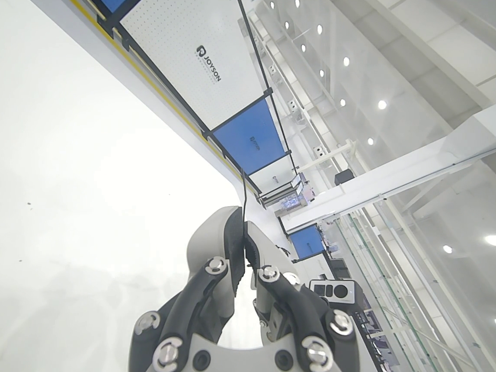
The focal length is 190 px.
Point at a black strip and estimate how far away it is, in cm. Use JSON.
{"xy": [268, 92], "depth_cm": 182.8}
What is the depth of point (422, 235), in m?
3.809
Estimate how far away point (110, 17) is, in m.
1.221
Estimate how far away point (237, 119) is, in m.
1.970
